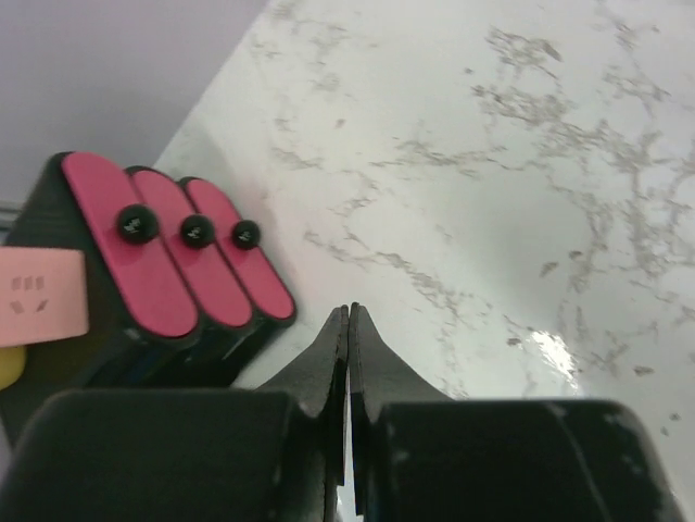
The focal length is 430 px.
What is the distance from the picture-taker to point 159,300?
0.987 feet

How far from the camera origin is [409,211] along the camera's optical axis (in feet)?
1.221

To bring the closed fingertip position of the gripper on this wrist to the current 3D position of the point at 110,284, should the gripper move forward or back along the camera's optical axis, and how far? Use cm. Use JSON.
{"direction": "forward", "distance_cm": 13.5}

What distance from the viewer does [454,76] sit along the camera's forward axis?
1.158 ft

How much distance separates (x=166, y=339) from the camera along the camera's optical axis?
286mm

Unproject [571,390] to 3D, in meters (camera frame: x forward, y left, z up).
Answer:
(0.309, -0.160, -0.094)

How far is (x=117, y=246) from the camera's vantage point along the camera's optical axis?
0.304m

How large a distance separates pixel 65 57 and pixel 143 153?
152mm

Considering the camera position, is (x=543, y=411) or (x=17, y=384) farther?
(x=17, y=384)

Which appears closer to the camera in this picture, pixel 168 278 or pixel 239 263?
pixel 168 278

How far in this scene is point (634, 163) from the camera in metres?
0.291

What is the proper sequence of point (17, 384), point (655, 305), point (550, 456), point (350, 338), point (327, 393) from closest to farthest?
point (550, 456) → point (327, 393) → point (350, 338) → point (655, 305) → point (17, 384)

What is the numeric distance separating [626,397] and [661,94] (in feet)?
0.683

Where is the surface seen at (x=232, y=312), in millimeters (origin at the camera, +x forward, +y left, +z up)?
(350, 99, -41)

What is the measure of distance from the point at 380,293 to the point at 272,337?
0.115 metres

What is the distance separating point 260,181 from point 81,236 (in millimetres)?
195

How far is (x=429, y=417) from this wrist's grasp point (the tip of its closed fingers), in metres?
0.117

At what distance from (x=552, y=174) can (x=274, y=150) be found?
0.888ft

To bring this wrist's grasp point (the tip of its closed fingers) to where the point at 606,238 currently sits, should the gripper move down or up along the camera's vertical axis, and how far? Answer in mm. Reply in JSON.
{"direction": "up", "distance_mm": 36}

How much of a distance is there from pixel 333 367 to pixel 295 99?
393 mm

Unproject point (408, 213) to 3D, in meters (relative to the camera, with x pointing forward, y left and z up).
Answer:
(0.372, -0.048, 0.043)

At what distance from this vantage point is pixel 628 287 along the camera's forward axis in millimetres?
292

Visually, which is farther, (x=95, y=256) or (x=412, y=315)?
(x=412, y=315)

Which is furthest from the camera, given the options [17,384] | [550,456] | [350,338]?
[17,384]

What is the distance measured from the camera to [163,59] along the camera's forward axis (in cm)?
43.6

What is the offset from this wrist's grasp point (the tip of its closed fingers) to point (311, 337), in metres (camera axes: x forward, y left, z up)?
(0.273, 0.041, -0.055)

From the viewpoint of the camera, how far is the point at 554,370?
315 mm
